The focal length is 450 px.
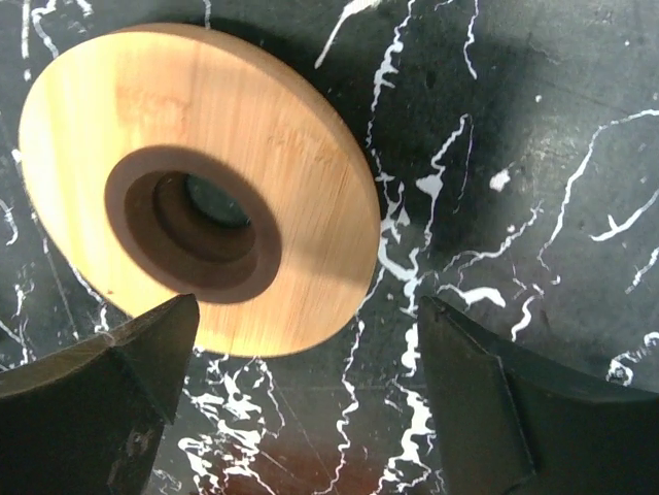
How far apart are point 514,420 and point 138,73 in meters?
0.12

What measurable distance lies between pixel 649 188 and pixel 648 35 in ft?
0.14

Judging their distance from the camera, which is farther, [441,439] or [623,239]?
[623,239]

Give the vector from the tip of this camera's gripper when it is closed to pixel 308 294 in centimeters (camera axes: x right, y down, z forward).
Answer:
(0.2, -0.4, 0.0)

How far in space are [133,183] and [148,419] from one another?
0.07 m

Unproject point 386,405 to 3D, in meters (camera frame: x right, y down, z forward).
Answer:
(0.028, 0.078, 0.221)

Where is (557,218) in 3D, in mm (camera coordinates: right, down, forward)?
(72, -9, 141)

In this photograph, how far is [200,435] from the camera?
28.6 cm

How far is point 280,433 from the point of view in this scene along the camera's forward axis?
261 mm

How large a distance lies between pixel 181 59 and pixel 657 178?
0.13m

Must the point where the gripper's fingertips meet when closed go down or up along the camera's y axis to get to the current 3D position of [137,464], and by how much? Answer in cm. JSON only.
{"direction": "down", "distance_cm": 3.0}

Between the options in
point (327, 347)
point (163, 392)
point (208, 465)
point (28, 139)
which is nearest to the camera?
point (163, 392)

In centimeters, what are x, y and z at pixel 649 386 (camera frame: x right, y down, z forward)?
(12.5, 5.4, 17.4)

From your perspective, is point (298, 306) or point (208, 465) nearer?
point (298, 306)

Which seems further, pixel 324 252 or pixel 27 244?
pixel 27 244

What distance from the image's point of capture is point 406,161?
0.14m

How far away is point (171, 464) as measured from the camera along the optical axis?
32.6 cm

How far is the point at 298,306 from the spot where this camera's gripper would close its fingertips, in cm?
0.6

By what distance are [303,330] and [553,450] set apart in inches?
4.25

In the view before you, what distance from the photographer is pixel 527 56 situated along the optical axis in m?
0.12

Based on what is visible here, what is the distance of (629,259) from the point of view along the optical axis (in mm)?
143

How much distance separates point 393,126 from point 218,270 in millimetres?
79

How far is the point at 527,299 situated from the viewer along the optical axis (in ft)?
0.53

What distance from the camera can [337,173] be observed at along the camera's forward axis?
0.12 m

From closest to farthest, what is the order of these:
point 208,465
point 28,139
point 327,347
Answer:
1. point 28,139
2. point 327,347
3. point 208,465

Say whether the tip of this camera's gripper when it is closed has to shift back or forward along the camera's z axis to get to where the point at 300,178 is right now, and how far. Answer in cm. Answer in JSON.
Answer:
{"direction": "back", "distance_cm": 2.6}

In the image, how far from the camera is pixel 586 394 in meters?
0.06
